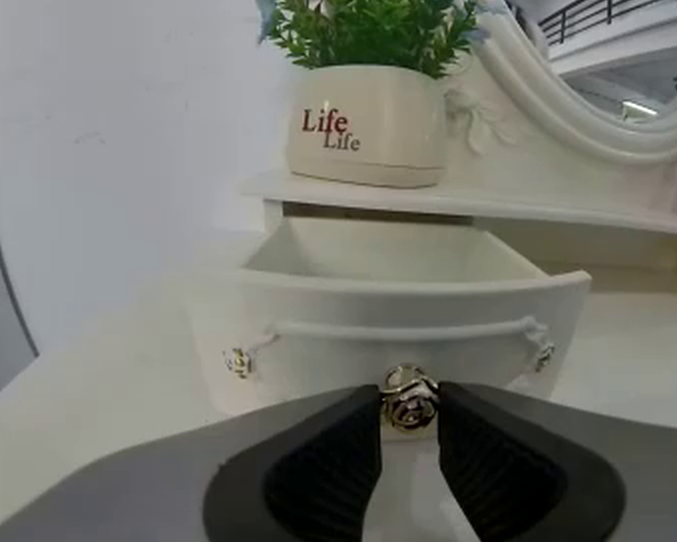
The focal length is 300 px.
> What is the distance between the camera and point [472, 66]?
~23.2 centimetres
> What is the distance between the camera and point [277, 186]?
~19.1 centimetres
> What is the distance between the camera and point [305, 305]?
~10.5 centimetres
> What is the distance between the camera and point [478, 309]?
~9.9 centimetres
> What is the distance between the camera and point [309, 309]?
~10.6 centimetres
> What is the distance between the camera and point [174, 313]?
~22.6 centimetres
